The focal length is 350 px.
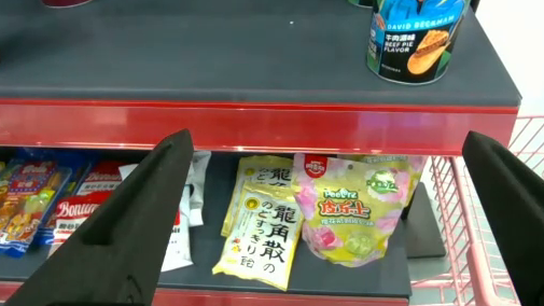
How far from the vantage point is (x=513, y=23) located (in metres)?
2.083

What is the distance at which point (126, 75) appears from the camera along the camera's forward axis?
302 millimetres

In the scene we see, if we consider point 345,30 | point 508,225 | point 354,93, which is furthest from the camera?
point 345,30

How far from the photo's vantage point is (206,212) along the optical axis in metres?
0.696

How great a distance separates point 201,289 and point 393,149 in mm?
456

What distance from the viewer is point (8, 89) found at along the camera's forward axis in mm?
303

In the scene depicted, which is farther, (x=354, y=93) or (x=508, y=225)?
(x=354, y=93)

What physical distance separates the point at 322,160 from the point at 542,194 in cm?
43.5

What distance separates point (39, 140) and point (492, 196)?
1.089 ft

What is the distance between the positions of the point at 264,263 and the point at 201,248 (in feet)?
0.409

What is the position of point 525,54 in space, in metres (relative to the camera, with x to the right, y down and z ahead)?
(1.423, -0.555, 1.880)

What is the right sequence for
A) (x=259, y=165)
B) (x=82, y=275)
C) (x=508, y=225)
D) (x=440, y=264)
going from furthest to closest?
(x=440, y=264), (x=259, y=165), (x=508, y=225), (x=82, y=275)

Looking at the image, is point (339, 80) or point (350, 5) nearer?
point (339, 80)

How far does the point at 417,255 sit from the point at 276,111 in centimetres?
96.7

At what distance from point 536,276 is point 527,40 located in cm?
246.3

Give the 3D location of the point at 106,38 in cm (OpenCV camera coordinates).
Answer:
(-16.0, -11.1, 35.4)

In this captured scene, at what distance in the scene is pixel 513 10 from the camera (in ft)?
7.150

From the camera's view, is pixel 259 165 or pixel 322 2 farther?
pixel 259 165

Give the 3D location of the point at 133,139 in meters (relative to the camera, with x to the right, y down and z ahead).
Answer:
(-0.113, -0.011, 0.297)

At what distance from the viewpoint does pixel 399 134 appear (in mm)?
271

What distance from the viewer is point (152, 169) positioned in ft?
0.332

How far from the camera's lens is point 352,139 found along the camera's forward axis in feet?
0.903

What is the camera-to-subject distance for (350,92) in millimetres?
266
